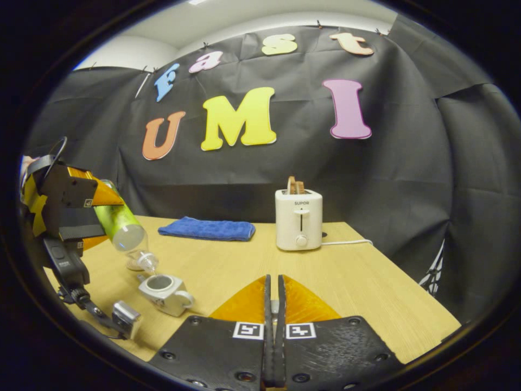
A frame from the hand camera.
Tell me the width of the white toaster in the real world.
11.9 cm.
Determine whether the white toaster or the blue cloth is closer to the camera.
The white toaster.
